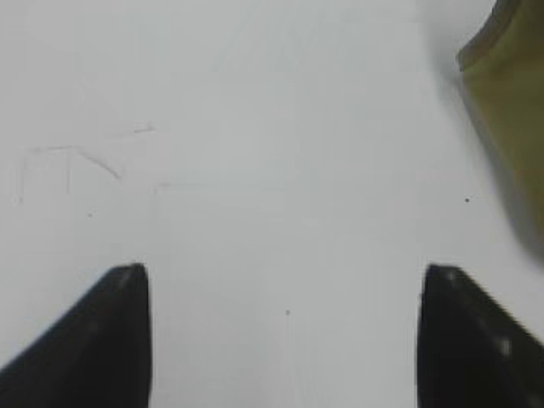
**Question:** Checking: how far is the surface at (468, 68) from the surface at (477, 68)?
**Answer:** 0.9 cm

**Question:** How far do you reckon the surface at (173, 113) is from the surface at (174, 404)?
[a] 30.1 cm
[b] 80.5 cm
[c] 49.2 cm
[d] 18.4 cm
**Answer:** [d] 18.4 cm

**Question:** What is the distance between the camera and the surface at (477, 68)?
[a] 43.4 cm
[b] 81.6 cm
**Answer:** [a] 43.4 cm

**Question:** For this image, is the camera closer to the surface at (508, 278) or not, when compared with the surface at (173, 113)?
[a] No
[b] Yes
**Answer:** [b] Yes

**Question:** Estimate the camera's range to the surface at (174, 404).
[a] 21.4 cm
[b] 36.8 cm
**Answer:** [b] 36.8 cm

**Question:** depth of the surface at (506, 214)
[a] 22.5 cm
[b] 42.6 cm
**Answer:** [b] 42.6 cm

**Question:** Find the depth of the surface at (468, 68).
[a] 123.3 cm
[b] 44.2 cm
[c] 62.2 cm
[d] 87.6 cm
**Answer:** [b] 44.2 cm

